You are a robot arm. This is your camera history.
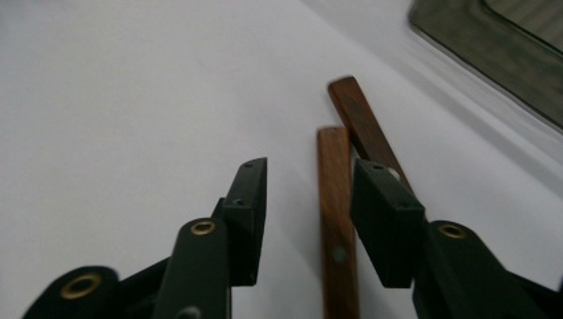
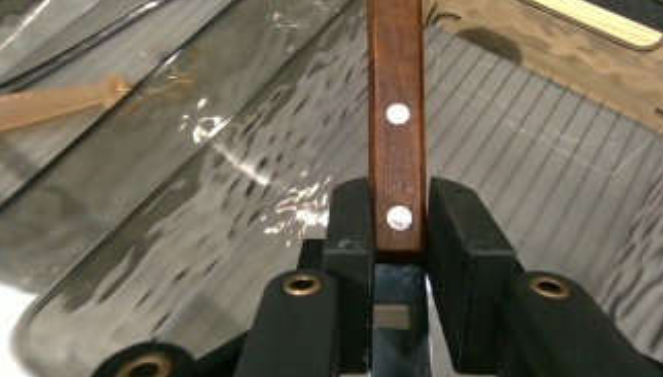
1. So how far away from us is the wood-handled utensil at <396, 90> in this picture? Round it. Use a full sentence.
In this image, the depth of the wood-handled utensil at <396, 90> is roughly 9 centimeters.
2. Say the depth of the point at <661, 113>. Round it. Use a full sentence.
From where the picture was taken, the point at <661, 113> is about 22 centimeters away.
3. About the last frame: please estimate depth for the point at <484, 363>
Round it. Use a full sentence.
The camera is separated from the point at <484, 363> by 7 centimeters.
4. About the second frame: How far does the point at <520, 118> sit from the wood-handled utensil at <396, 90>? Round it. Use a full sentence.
The estimated distance from the point at <520, 118> to the wood-handled utensil at <396, 90> is 17 centimeters.
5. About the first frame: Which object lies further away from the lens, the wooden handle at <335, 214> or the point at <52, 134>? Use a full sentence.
Comparing the point at <52, 134> and the wooden handle at <335, 214>, the more distant object is the point at <52, 134>.
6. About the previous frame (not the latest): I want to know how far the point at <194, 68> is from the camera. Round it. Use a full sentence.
The camera is separated from the point at <194, 68> by 18 centimeters.
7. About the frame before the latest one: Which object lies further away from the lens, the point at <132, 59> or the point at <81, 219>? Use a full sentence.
Between the point at <81, 219> and the point at <132, 59>, the one that lies farther from the camera is the point at <132, 59>.
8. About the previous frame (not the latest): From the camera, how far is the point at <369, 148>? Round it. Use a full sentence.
The range from the camera to the point at <369, 148> is 14 centimeters.
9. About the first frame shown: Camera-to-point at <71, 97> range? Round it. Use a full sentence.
The camera is separated from the point at <71, 97> by 17 centimeters.
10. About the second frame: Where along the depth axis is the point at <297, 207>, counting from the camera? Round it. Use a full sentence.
The z-distance from the camera to the point at <297, 207> is 22 centimeters.
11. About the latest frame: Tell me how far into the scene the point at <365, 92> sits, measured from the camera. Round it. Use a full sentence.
The distance between the lens and the point at <365, 92> is 24 centimeters.
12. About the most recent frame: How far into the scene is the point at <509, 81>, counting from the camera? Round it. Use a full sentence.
The distance from the camera to the point at <509, 81> is 25 centimeters.
